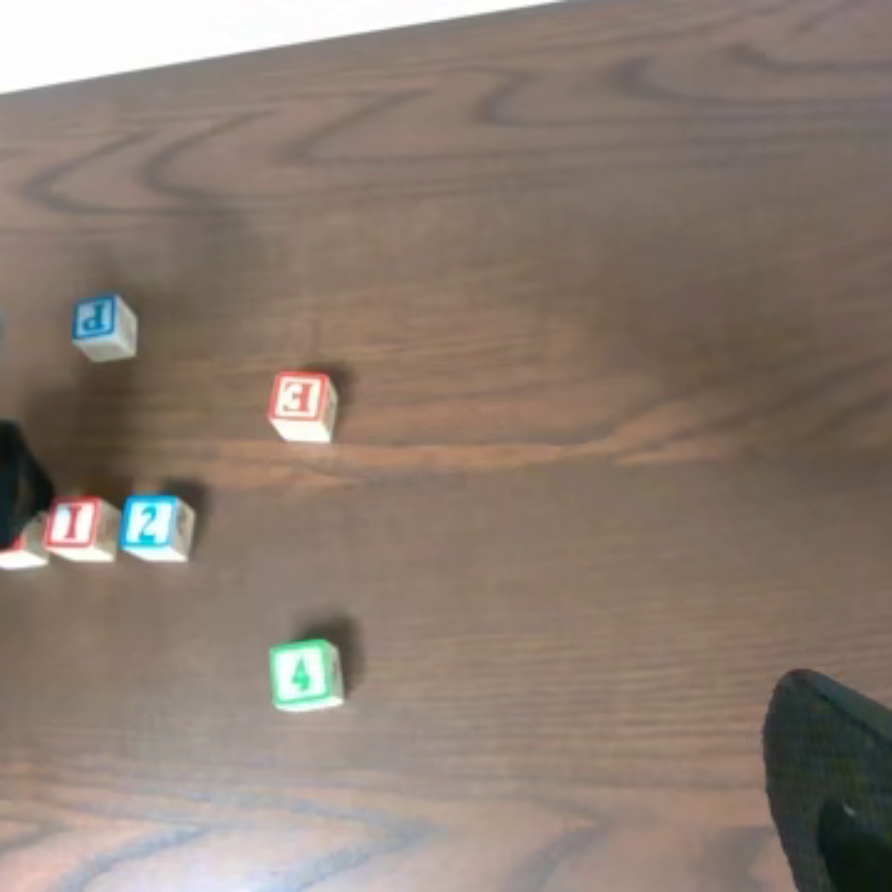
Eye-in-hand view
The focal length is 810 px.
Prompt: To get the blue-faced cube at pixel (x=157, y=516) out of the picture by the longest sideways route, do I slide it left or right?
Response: Right.

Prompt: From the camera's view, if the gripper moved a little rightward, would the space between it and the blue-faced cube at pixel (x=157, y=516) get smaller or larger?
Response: Larger.

